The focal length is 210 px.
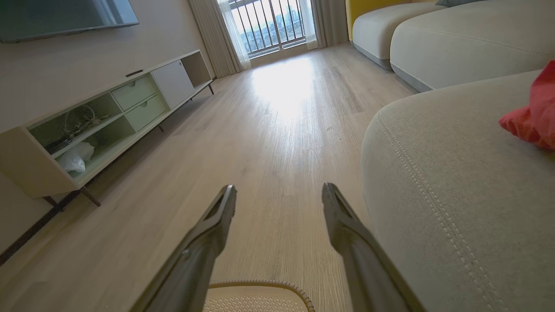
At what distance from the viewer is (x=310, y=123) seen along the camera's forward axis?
1.238 meters

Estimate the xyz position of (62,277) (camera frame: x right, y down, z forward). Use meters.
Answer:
(-0.807, 0.458, 0.773)

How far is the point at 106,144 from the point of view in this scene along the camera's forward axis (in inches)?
54.32

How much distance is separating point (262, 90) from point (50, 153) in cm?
160.2

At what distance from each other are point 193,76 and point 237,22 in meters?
1.580

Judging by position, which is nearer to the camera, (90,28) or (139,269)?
(139,269)

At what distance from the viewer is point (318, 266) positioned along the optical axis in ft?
1.809

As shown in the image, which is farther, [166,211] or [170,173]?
[170,173]

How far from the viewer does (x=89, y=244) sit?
891mm

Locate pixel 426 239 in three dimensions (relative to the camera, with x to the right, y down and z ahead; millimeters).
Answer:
(170, 96, 243)

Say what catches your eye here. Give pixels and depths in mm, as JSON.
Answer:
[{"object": "seat", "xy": [455, 182], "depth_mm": 240}, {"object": "low TV cabinet", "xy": [100, 121], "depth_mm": 1283}]

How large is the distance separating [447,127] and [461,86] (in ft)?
0.515

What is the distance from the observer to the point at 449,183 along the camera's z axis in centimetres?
24.4

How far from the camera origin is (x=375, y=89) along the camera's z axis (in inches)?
54.72

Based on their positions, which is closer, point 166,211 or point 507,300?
point 507,300

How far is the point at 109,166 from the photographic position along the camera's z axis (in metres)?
1.583

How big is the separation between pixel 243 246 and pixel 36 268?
965 mm

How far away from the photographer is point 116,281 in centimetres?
69.1
